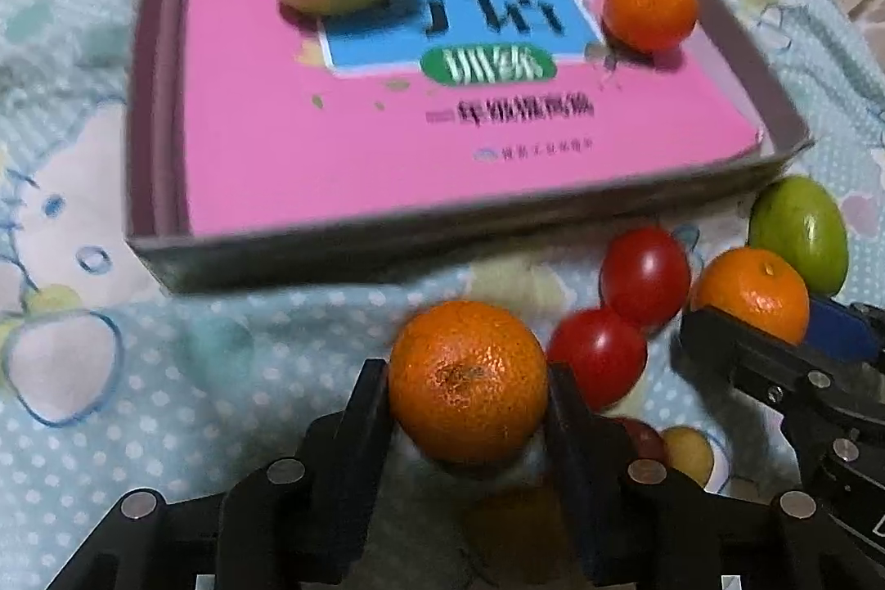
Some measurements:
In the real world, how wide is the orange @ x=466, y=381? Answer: roughly 3.5 cm
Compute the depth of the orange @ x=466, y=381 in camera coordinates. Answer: Roughly 10.3 cm from the viewpoint.
